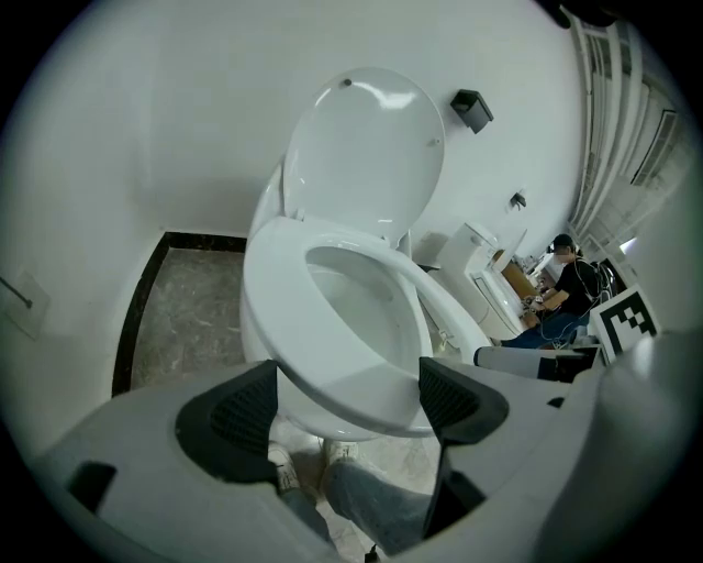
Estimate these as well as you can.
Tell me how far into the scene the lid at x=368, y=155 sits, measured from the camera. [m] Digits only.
0.315
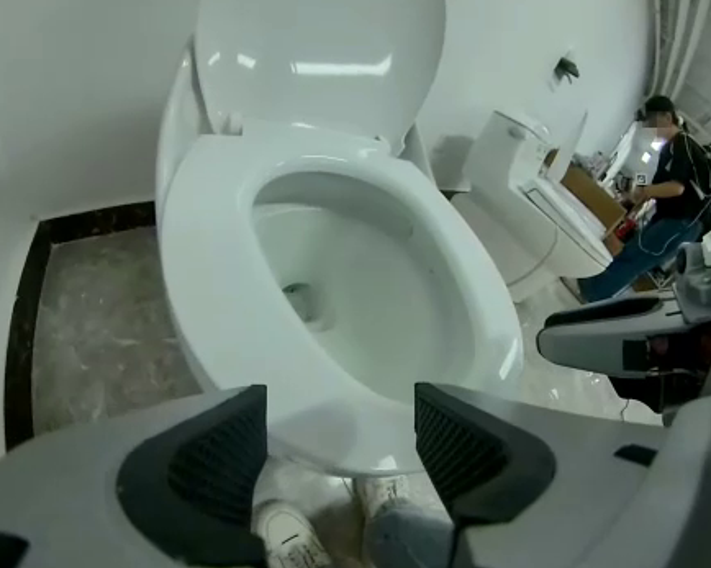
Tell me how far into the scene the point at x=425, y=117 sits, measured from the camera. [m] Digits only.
0.824
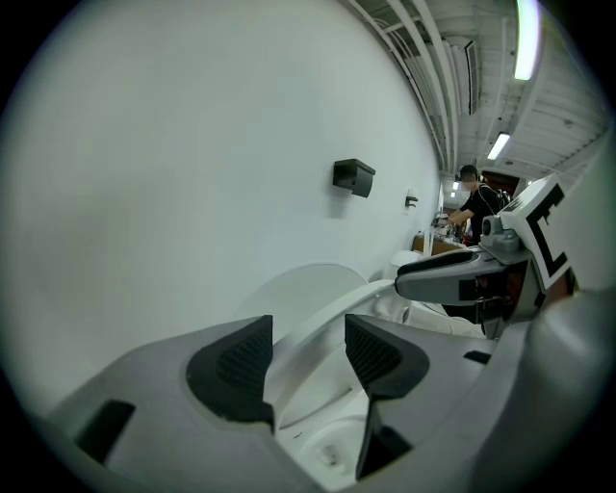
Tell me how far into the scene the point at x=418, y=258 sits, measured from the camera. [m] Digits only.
0.860
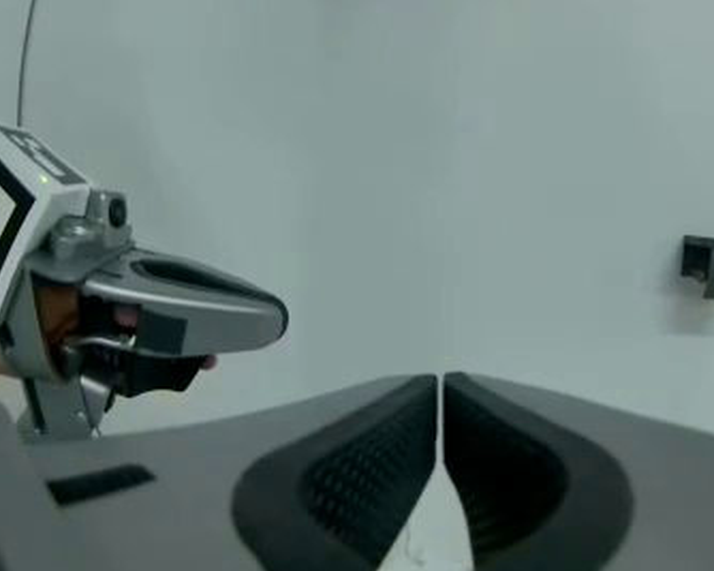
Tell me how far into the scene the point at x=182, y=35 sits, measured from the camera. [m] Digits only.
0.520
